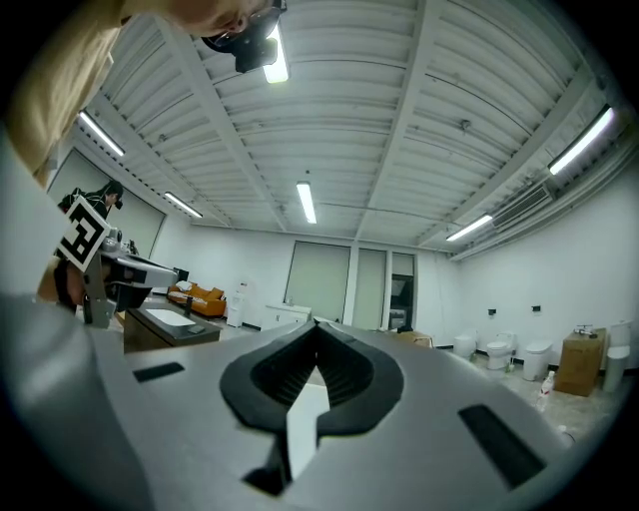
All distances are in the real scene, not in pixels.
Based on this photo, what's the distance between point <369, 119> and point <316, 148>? About 0.72 m
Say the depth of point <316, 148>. About 1.66 m
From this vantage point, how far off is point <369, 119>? About 1.20 m
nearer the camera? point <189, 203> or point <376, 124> Point <376, 124>
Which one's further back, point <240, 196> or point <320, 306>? Point <320, 306>
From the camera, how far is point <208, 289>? About 3.76 m
